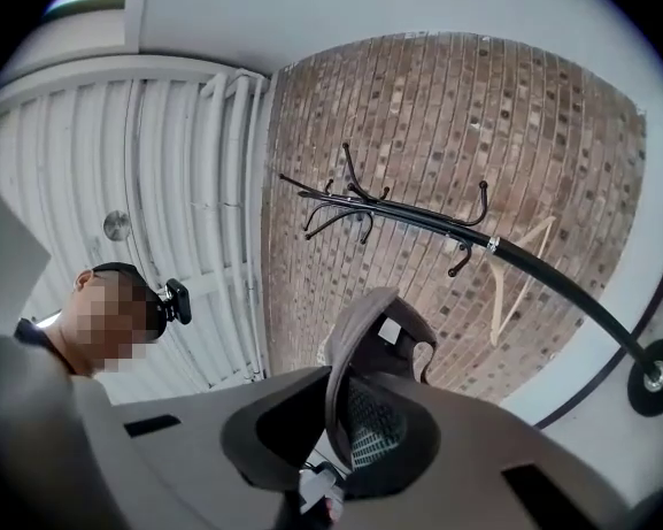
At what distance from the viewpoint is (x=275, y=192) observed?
1359 mm

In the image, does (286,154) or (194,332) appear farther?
(194,332)

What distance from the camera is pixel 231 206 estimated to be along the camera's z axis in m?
1.290

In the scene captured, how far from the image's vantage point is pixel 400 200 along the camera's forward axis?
783 millimetres

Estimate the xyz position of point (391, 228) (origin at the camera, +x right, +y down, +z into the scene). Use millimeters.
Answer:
(301, -189, 844)

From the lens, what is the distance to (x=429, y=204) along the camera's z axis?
2.308 ft

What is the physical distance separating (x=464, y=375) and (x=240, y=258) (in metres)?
1.940

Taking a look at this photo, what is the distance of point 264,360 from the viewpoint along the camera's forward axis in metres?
2.387

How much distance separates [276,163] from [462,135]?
1.258 meters

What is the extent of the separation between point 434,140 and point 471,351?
40.71 inches

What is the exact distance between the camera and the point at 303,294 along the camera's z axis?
4.652 feet

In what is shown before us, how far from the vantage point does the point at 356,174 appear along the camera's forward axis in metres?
0.890

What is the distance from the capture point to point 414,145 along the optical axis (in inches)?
26.44

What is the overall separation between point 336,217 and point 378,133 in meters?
0.564

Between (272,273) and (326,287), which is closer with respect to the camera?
(326,287)

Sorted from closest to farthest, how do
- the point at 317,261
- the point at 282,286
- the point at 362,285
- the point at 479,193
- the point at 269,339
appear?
the point at 479,193, the point at 362,285, the point at 317,261, the point at 282,286, the point at 269,339

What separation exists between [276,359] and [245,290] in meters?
1.172

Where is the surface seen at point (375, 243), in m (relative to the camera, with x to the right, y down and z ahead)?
(0.235, -0.120, 0.919)

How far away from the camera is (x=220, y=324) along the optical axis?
6.574 ft

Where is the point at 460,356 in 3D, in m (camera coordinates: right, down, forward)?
(0.695, 0.487, 0.723)

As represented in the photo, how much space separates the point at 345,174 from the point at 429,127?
1.610 ft

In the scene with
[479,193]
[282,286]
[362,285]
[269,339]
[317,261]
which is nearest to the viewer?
[479,193]

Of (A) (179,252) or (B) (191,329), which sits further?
(B) (191,329)
